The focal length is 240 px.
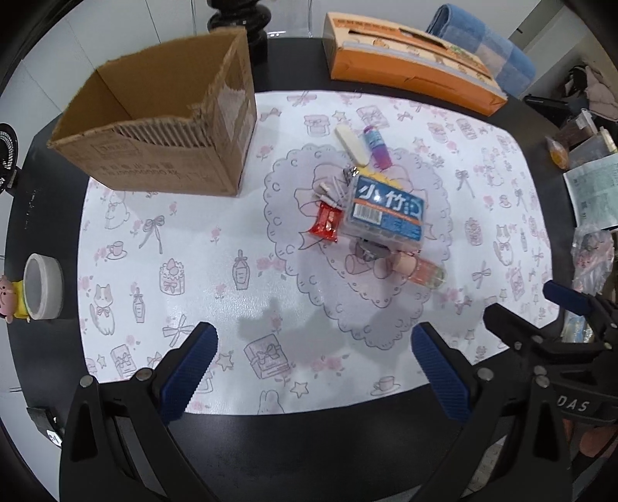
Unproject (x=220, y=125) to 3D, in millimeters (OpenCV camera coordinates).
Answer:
(-65, -90, 137)

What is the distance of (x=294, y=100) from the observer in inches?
10.54

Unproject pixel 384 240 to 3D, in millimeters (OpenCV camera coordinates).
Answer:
(67, -14, 221)

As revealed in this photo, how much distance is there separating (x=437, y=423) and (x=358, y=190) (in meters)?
0.312

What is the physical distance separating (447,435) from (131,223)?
1.654 ft

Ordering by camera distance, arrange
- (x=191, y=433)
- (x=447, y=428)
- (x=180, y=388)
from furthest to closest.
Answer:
(x=447, y=428) → (x=191, y=433) → (x=180, y=388)

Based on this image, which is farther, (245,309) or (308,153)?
(308,153)

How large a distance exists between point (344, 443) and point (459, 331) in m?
0.196

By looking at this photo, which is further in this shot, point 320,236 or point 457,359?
point 320,236

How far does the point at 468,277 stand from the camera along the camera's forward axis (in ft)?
0.851

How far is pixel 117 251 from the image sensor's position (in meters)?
0.213

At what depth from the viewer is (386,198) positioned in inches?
8.38

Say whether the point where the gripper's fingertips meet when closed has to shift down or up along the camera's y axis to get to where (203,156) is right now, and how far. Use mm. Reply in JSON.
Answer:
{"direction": "up", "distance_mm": 109}

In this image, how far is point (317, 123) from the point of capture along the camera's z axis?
0.871ft

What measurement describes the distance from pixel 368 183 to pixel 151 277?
0.248 m

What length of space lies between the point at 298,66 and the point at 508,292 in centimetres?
47.3

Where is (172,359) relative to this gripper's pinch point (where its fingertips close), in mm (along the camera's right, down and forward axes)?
(-59, 8, -52)

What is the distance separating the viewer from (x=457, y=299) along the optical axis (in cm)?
25.3

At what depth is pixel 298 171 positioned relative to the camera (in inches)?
9.91

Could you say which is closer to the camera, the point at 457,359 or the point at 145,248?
the point at 457,359

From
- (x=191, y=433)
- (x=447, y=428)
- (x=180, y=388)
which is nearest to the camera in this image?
(x=180, y=388)

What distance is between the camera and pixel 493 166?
29.8 centimetres

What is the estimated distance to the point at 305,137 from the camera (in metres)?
0.260

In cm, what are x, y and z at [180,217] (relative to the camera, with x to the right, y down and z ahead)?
(-14.8, -4.1, 22.9)

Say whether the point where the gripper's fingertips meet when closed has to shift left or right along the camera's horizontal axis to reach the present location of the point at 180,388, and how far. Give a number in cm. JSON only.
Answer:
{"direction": "left", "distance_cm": 5.3}

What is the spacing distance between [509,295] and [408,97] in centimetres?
34.7

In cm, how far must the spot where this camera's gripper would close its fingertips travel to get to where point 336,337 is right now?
11.4
